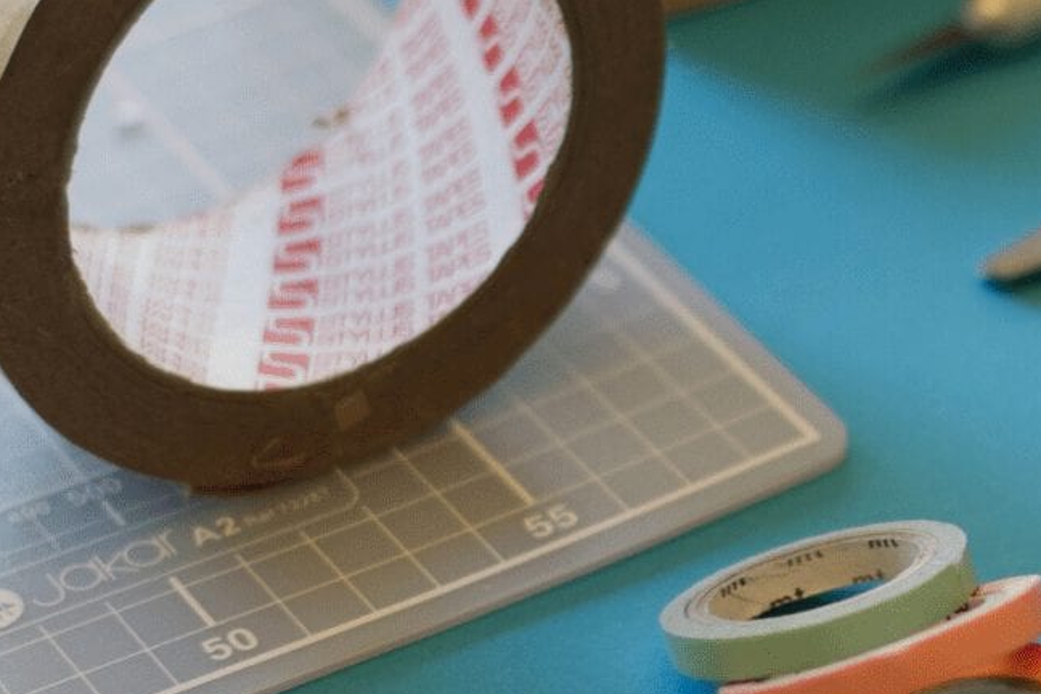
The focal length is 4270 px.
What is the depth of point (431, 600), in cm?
59.1
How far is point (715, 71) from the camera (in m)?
0.698
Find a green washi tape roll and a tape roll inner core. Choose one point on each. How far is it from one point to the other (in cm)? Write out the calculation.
Green washi tape roll: at (820, 601), depth ≈ 59.1 cm
Tape roll inner core: at (363, 182), depth ≈ 65.0 cm
Gap across the image ≈ 9.5 cm
Depth gap = 65.0 − 59.1 = 5.9 cm
Straight-line distance = √(gap across the image² + depth gap²) = √(9.5² + 5.9²) = 11.2 cm
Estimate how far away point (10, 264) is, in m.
0.567
